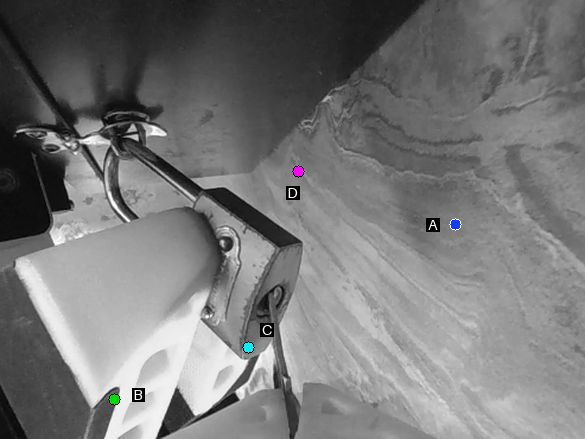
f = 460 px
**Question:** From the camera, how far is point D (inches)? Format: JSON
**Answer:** {"value_in": 6.7}

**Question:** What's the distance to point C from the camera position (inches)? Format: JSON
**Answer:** {"value_in": 4.2}

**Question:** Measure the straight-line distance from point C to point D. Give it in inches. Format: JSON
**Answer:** {"value_in": 3.1}

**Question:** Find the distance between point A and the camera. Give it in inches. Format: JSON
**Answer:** {"value_in": 3.3}

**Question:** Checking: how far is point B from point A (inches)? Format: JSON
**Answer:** {"value_in": 2.8}

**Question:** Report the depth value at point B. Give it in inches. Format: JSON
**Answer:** {"value_in": 3.3}

